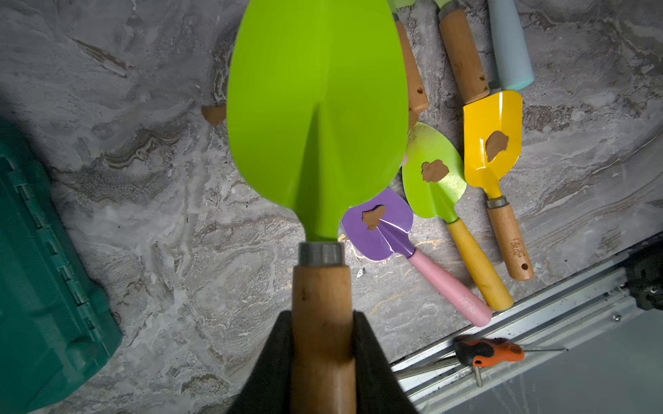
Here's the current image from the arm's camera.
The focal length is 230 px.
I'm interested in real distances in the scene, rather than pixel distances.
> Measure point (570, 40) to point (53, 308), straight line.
That's roughly 22.1 inches.
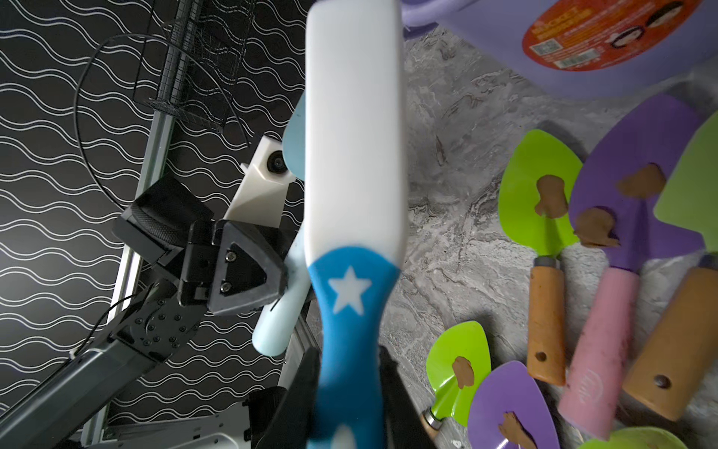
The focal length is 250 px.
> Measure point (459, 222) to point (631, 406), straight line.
That's roughly 7.4 inches.
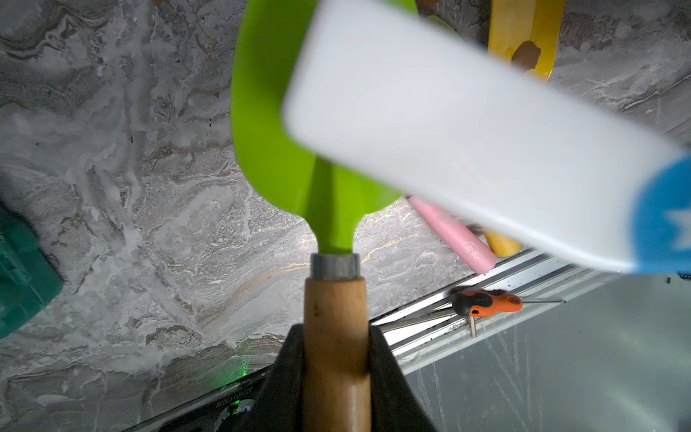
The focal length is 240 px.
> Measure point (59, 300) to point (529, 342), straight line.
That's roughly 20.8 inches.
